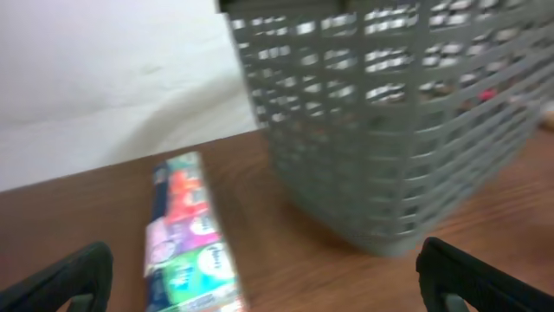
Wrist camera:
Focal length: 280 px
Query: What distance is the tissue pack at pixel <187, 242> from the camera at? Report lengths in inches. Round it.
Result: Depth: 11 inches.
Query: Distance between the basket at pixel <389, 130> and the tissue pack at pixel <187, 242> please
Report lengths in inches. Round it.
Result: Straight line: 8 inches.
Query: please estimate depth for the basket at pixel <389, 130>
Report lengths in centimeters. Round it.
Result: The basket at pixel <389, 130> sits about 20 centimeters away.
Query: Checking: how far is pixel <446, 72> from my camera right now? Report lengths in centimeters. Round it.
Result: The depth is 17 centimeters.
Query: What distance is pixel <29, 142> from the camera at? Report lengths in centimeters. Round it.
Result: Depth: 52 centimeters.
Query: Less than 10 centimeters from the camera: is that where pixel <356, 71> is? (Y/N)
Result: N
